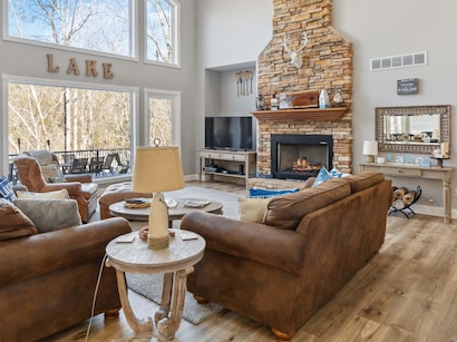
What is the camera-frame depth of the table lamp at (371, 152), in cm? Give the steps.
Opposite edges: (370, 140), (370, 162)
True size parallel to the image plane ≈ 34.4 cm
Size in the image = 162 - 140 = 22 px
Focal length ≈ 350 px
Depth = focal length * true size / size in the image = 350 * 34.4 / 22 = 547.3 cm
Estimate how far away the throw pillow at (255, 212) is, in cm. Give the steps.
Opposite edges: (239, 199), (272, 199)
True size parallel to the image plane ≈ 21.9 cm
Size in the image = 272 - 239 = 33 px
Depth = focal length * true size / size in the image = 350 * 21.9 / 33 = 232.3 cm
